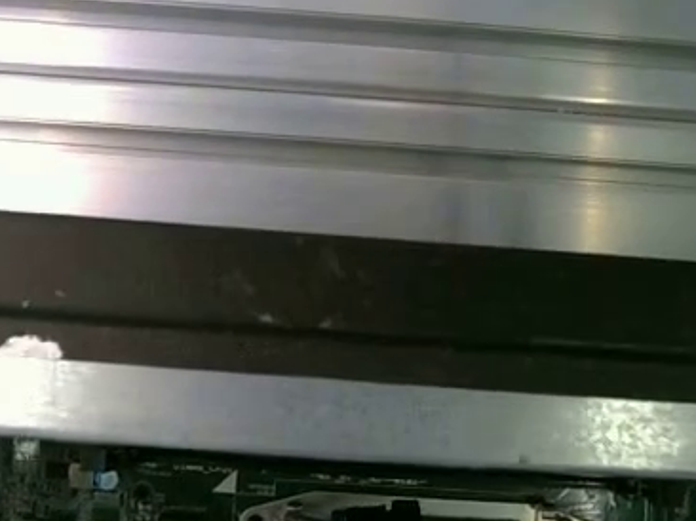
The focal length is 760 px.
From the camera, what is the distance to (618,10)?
0.801ft

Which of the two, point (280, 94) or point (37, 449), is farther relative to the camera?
point (280, 94)

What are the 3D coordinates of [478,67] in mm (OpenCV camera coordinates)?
(42, -63, 244)

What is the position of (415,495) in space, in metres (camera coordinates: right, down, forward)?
(0.019, 0.065, 0.210)

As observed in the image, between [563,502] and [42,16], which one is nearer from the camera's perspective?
[563,502]

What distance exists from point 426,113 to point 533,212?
0.155 feet

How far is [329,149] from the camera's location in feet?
0.801

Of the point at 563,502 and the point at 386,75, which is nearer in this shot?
the point at 563,502

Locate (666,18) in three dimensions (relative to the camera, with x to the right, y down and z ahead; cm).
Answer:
(10.4, -7.9, 24.5)

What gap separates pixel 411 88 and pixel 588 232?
7.4cm

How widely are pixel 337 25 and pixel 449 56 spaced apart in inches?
1.48

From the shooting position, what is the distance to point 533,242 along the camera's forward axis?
24.6 centimetres

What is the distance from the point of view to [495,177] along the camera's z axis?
246mm

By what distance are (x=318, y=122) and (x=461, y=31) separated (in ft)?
0.180

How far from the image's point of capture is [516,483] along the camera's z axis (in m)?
0.210

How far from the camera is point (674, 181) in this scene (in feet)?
0.815

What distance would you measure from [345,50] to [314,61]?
0.034 ft

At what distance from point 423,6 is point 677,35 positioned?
8.4cm

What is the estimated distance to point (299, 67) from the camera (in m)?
0.242

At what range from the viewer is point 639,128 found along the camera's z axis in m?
0.247

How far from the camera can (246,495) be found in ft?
0.686
